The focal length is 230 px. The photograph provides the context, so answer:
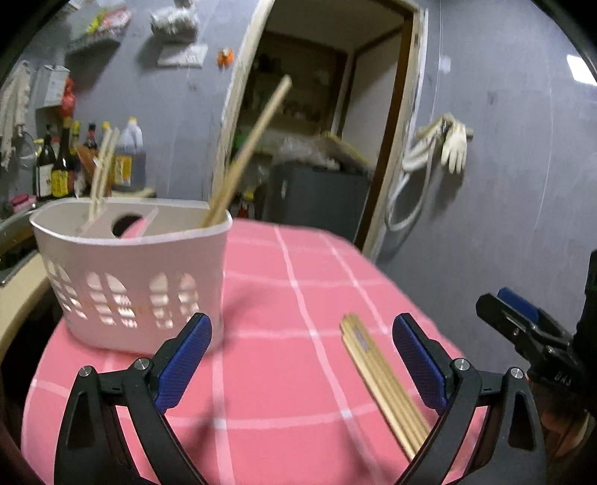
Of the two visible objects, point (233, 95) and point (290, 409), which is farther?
point (233, 95)

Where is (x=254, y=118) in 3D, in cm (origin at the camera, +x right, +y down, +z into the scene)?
(-40.2, -118.4, 175.4)

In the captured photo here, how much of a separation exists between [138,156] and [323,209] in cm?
98.6

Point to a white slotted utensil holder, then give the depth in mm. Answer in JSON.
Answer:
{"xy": [131, 276], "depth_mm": 122}

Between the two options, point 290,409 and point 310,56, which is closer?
point 290,409

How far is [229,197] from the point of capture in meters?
0.16

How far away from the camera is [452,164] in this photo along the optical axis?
24.82 inches

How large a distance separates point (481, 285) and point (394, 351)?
60.8cm

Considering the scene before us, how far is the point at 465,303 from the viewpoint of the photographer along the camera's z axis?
64.6 centimetres

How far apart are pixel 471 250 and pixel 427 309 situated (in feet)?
1.01

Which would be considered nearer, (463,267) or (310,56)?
(463,267)

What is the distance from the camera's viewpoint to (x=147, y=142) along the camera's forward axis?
0.60m

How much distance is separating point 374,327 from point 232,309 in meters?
0.18

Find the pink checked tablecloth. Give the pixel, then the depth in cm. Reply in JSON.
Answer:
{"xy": [283, 298], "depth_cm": 29.9}

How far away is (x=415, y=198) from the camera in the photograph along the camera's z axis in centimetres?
90.4

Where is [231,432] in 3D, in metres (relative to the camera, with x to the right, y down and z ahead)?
(-0.050, 0.134, 0.126)

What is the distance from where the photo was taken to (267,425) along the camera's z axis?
139 mm

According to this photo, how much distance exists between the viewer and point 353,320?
0.28 meters

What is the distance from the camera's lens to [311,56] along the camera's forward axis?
1571 millimetres
